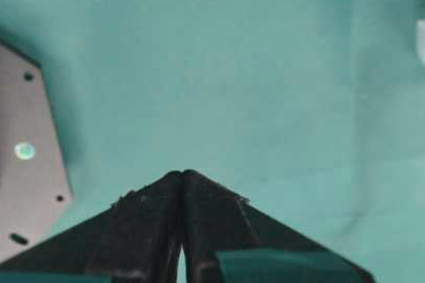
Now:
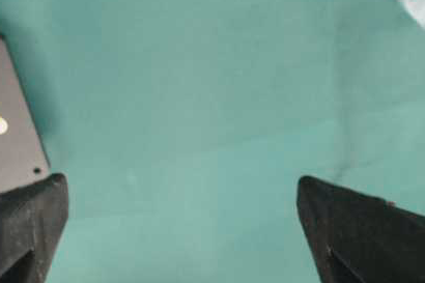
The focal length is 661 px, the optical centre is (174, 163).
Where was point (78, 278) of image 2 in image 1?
out of view
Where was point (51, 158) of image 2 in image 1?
[74, 186]
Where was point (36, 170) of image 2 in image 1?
[59, 197]
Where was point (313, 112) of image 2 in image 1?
[331, 159]
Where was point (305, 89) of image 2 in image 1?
[324, 136]
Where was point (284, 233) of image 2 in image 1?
hidden
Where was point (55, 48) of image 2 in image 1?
[86, 80]
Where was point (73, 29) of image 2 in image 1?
[105, 63]
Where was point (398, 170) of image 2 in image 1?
[411, 222]
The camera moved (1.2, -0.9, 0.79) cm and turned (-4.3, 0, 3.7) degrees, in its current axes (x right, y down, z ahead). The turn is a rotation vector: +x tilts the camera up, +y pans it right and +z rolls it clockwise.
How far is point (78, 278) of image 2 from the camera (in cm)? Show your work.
Match in image 1: out of view, so can't triangulate
Depth ~ 46.8 cm
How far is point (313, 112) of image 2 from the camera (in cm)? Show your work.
Match in image 1: (331, 159)
Lens distortion: small
Corrected for the turn = (331, 159) rotated by (4.3, 0, -3.7) degrees = (329, 99)
Shift in x = 329 - 313 = 16 px
Pixels from centre = 329 - 174 = 155 px
Depth = (focal length * move right - pixels from centre * move ahead) / shift = (661 * 1.2 - 155 * 0.79) / 16 = (793.2 - 122.45) / 16 = 670.75 / 16 = 41.9 cm
